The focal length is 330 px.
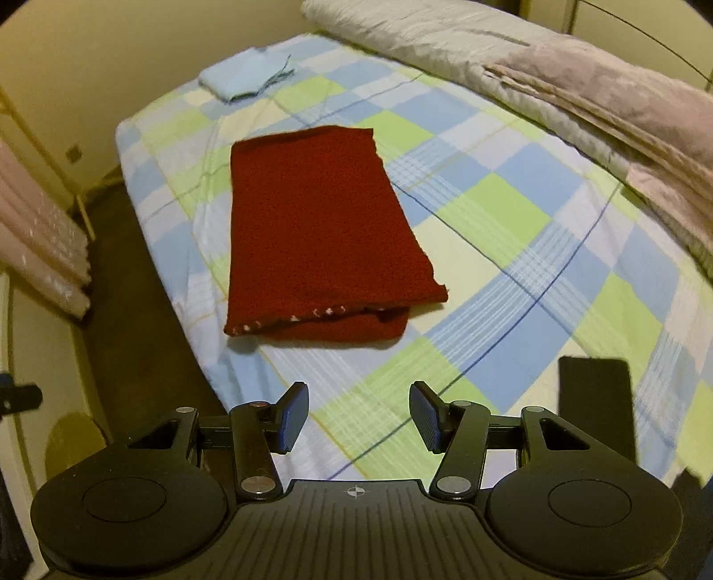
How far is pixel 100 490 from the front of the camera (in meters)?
0.043

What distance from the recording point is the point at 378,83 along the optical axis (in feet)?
2.368

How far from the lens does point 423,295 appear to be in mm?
422

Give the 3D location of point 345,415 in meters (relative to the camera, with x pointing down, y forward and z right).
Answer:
(0.131, 0.396, -0.015)

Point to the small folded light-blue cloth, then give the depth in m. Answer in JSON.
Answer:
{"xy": [243, 76], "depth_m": 0.726}

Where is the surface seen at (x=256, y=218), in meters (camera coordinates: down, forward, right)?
(-0.142, 0.493, -0.159)

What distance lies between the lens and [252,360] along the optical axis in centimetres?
42.6

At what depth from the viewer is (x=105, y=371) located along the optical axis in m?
1.026

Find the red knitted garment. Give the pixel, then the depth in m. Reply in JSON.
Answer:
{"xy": [321, 223], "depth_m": 0.486}

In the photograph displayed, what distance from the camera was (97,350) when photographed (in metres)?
1.065

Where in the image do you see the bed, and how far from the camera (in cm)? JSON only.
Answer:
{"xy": [513, 232], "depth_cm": 50.9}

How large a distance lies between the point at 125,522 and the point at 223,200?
23.95 inches

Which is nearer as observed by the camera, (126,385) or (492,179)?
(492,179)

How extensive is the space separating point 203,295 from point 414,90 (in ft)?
2.266

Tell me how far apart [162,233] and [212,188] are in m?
0.130

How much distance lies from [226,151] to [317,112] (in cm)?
22.9

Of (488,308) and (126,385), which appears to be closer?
(488,308)

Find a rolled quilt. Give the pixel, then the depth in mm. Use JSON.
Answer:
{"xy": [557, 89], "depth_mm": 544}

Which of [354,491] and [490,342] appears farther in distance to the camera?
[490,342]

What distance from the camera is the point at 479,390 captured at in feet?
1.327

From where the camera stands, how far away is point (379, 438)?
1.256 feet
